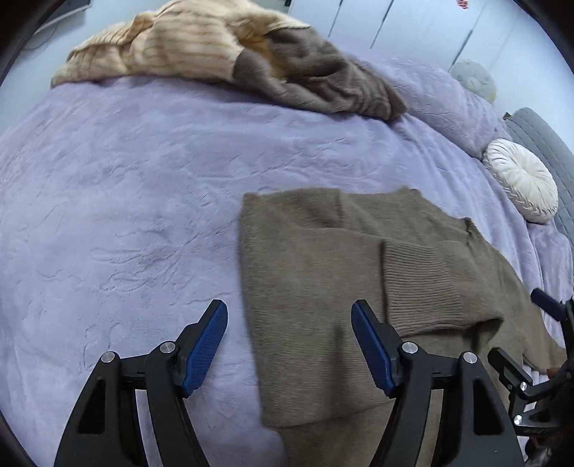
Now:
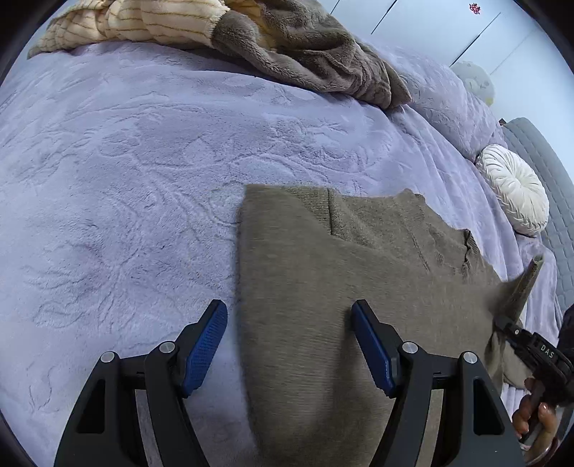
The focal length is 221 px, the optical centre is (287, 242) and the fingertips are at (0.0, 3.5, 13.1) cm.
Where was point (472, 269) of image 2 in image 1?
[475, 252]
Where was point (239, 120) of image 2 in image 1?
[264, 143]
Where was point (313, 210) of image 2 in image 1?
[323, 204]
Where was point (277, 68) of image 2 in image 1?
[288, 97]
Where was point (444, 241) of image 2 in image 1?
[443, 227]
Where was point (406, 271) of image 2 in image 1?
[405, 248]
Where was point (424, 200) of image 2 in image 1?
[420, 194]
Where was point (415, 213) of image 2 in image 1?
[411, 204]
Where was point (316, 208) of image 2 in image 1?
[326, 203]
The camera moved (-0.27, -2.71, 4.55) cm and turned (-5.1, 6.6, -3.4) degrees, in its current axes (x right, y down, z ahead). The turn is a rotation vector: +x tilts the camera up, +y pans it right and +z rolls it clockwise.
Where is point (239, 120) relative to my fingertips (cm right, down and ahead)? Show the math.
Same point in image 1: (264, 143)
Lens distortion: too large to triangulate
Estimated depth ≈ 14.6 cm
Right of the camera ≈ -3.7 cm
Down from the camera ≈ -9.2 cm
From the fingertips = (right, down, depth) − fingertips = (-3.7, -9.2, 14.6) − (0.0, 3.5, 13.1) = (-3.7, -12.7, 1.5) cm
Between the fingers? no
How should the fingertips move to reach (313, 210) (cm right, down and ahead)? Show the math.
Same point in image 1: (323, 204)
Lens distortion: small
Corrected for the turn = (323, 204) rotated by (5.1, -6.6, 3.4) degrees = (300, 185)
Disparity in y = 185 − 210 = -25 px
Pixels from centre = 185 − 242 = -57 px
Depth = (focal length × move down − pixels from centre × move ahead) / disparity = (221 × (-2.71) − (-57) × 4.55) / (-25) = (-598.91 − (-259.35)) / (-25) = -339.56 / (-25) = 13.6 cm
Right of the camera = (x − centre x) × depth / focal length = (313 − 287) × 13.6 / 221 = 1.6 cm
Down from the camera = (y − centre y) × depth / focal length = (210 − 242) × 13.6 / 221 = -2.0 cm
From the fingertips = (right, down, depth) − fingertips = (1.6, -2.0, 13.6) − (0.0, 3.5, 13.1) = (1.6, -5.5, 0.5) cm
Between the fingers? no
